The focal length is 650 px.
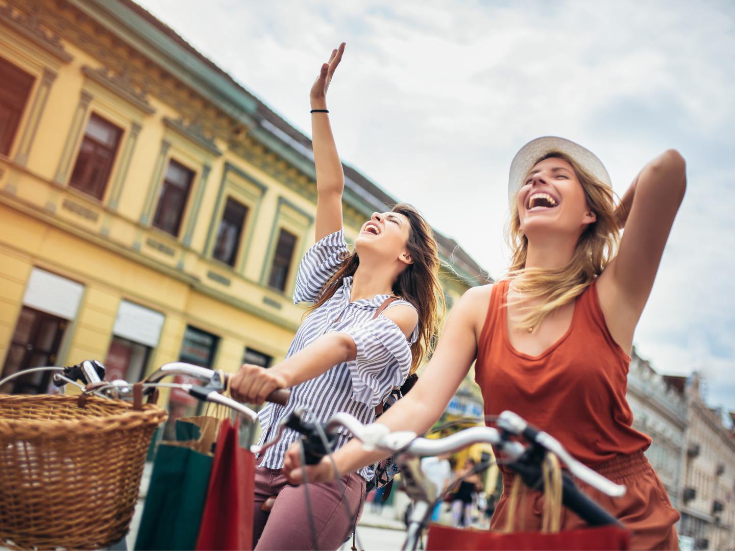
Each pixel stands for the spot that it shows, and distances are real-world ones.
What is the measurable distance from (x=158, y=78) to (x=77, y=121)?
97.0 inches

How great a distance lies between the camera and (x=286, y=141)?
61.1 ft

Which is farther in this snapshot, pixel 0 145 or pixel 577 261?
pixel 0 145

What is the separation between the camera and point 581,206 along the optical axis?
2.04 m

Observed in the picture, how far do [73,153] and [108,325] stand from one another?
143 inches

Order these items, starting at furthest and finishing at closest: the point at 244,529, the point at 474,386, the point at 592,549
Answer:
the point at 474,386 → the point at 244,529 → the point at 592,549

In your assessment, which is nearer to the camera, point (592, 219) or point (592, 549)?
point (592, 549)

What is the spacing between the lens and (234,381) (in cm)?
169

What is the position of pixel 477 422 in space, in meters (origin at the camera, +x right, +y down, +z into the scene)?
(0.27, 0.36, 1.61)

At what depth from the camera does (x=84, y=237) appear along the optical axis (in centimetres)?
1351

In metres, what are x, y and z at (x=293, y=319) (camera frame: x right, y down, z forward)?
(-2.22, 1.33, 19.66)

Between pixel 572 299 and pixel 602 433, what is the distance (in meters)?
0.39

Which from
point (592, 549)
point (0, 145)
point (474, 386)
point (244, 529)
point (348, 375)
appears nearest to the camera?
point (592, 549)

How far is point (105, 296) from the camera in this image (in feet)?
45.9

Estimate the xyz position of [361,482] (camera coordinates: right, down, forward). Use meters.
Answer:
(-0.02, 0.74, 2.31)

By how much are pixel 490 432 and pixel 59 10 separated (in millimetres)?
14349

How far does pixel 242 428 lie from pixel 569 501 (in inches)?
54.7

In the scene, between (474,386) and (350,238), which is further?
(474,386)

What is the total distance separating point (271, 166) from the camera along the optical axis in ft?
60.8

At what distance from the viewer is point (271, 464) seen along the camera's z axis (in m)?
2.32

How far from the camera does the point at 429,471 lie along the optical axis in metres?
10.9

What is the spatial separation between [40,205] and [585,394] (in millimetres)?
13125

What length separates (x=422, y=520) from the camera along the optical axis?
53.7 inches
